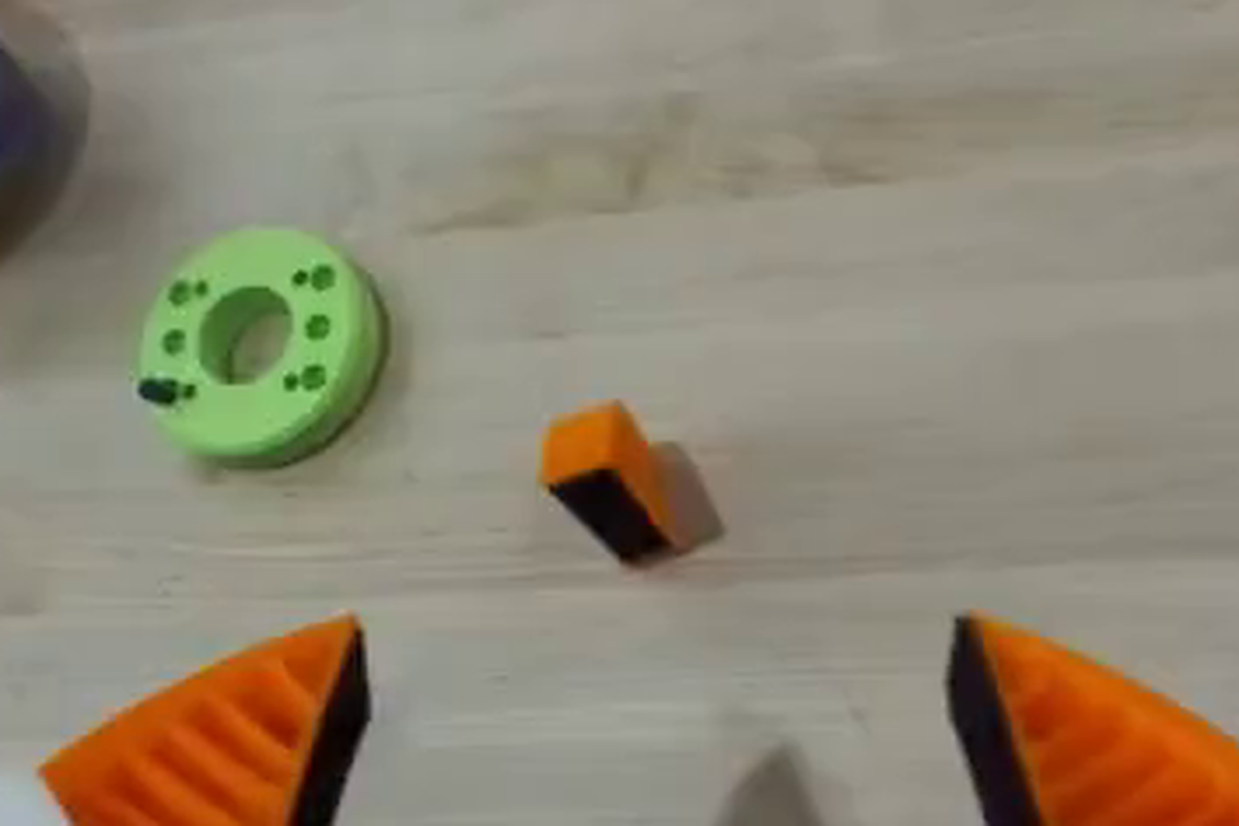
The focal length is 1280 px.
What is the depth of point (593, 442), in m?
0.348
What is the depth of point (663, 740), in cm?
40.5
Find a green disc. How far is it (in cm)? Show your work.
Position in the image: (264, 292)
Endpoints: (172, 438), (348, 262)
Apparent size = √((348 - 172)² + (438 - 262)²) = 249 px
Physical size ≈ 8.8 cm
Distance from the camera = focal length × physical size / apparent size = 1280 × 8.8 / 249 = 45.2 cm
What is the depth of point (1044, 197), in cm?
41.7
